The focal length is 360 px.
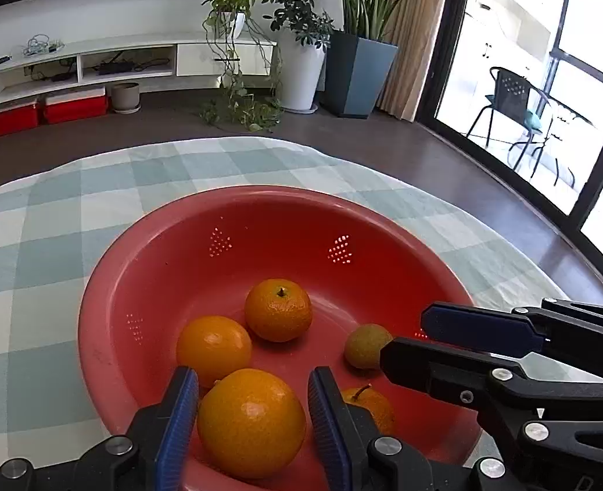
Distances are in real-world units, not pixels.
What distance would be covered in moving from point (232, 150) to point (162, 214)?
226mm

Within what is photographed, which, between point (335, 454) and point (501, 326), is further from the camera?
point (501, 326)

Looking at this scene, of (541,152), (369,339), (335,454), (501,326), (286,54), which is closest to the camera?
(335,454)

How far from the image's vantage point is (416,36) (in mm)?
2045

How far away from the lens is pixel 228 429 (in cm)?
10.0

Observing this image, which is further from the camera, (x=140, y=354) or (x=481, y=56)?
(x=481, y=56)

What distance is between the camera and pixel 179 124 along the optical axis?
1.646 meters

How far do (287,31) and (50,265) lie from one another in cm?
198.9

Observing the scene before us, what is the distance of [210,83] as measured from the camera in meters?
2.035

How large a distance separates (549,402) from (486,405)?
0.022 meters

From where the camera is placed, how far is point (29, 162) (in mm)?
1199

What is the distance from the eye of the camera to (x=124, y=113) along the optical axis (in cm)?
168.8

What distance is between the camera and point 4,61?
1186mm

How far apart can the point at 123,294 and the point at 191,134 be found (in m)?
1.594

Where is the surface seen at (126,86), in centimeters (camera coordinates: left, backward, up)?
(90.0, -163.3, 88.7)

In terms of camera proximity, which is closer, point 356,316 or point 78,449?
point 78,449

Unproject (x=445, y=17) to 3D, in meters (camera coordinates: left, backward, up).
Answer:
(-1.092, -2.066, 1.657)

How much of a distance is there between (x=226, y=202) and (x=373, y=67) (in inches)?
84.87

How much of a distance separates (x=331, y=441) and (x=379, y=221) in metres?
0.160

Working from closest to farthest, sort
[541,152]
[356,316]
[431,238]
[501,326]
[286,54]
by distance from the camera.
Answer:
[501,326] → [356,316] → [431,238] → [286,54] → [541,152]

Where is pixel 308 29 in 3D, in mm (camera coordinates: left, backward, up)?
(-76, -1733, 1198)

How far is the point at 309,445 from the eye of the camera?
0.149 m

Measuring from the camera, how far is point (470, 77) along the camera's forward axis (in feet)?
7.822
